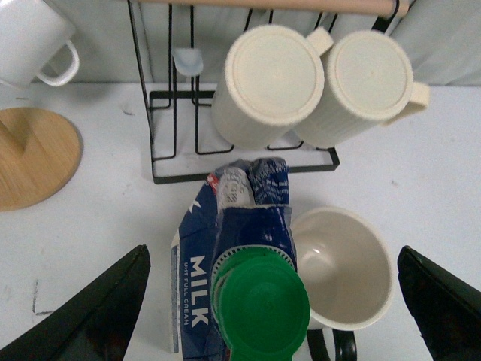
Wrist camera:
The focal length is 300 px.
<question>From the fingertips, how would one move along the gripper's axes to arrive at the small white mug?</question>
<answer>left: 0.163 metres, up: 0.051 metres, forward: 0.170 metres</answer>
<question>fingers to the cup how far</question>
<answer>0.219 metres</answer>
